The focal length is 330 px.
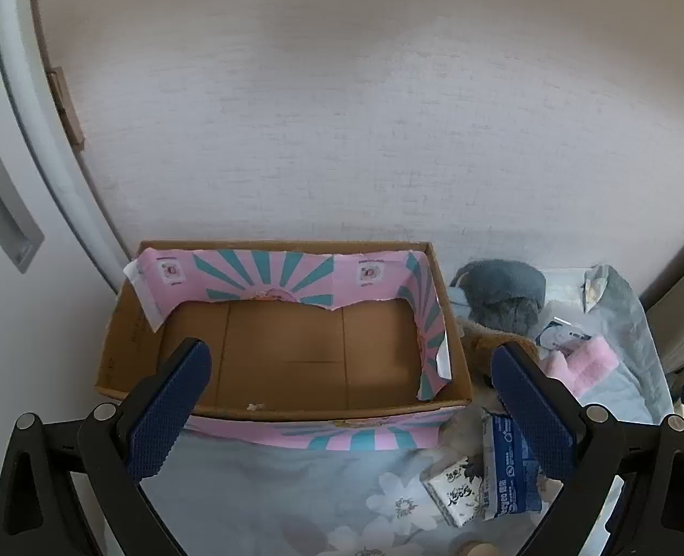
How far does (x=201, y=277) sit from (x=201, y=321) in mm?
75

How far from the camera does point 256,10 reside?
6.61 inches

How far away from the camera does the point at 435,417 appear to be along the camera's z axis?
0.253 metres

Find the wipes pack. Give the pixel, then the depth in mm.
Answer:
[507, 463], 260 mm

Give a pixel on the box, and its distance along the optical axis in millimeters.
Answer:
(287,349), 373 millimeters

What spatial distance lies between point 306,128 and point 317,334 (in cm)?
23.0

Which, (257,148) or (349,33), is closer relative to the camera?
(349,33)

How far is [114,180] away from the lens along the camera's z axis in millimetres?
265

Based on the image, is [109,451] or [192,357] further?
[192,357]

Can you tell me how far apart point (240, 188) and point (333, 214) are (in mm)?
91

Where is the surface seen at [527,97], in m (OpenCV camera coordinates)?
(0.153, -0.147, 0.213)

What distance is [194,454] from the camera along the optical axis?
292 millimetres

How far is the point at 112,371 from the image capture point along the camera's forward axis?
0.861 feet

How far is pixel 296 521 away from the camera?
0.260 m

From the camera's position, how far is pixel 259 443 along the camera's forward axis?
11.78 inches

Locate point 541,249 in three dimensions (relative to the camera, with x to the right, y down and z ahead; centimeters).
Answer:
(24.1, -3.2, 35.0)

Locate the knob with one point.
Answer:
(477, 555)

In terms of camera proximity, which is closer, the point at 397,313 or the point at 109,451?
the point at 109,451

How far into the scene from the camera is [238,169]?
0.894 ft

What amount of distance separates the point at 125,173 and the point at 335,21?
23.4 centimetres
